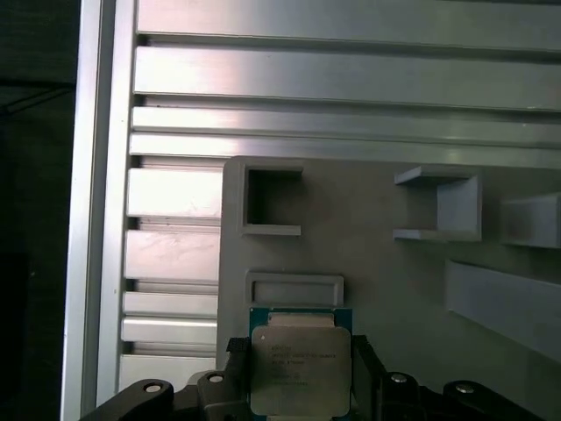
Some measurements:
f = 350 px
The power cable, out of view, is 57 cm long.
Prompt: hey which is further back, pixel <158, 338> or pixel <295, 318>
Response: Pixel <158, 338>.

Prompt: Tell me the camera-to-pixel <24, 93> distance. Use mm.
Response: 995 mm.

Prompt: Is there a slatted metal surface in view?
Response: Yes, there is a slatted metal surface.

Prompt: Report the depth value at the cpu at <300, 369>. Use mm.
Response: 146 mm.

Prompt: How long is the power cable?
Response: 57 cm long

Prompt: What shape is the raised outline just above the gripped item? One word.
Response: Rectangle

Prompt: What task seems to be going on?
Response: Moving or placing a computer chip

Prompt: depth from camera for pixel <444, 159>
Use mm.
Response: 226 mm.

